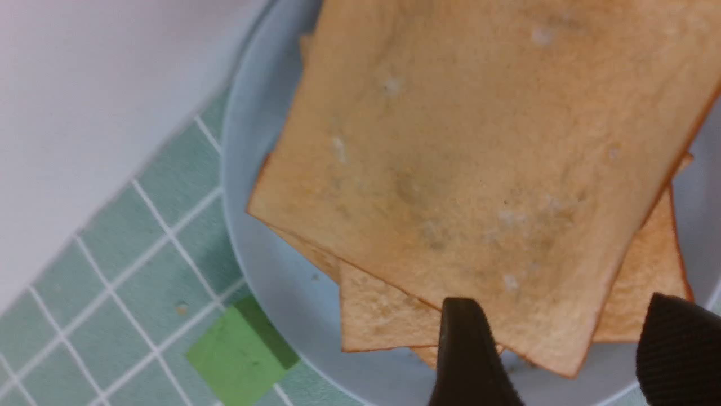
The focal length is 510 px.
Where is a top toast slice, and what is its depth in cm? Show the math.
Pixel: (478, 158)
Opposite edges: (316, 29), (655, 197)
Span in the image = √((655 - 316)² + (197 - 29)²) = 378 px
True span ≈ 10.4 cm
Depth = focal length × true span / span in the image = 510 × 10.4 / 378 = 14.0 cm
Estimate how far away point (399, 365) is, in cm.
21.1
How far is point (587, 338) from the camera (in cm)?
14.1
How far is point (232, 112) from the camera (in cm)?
21.3
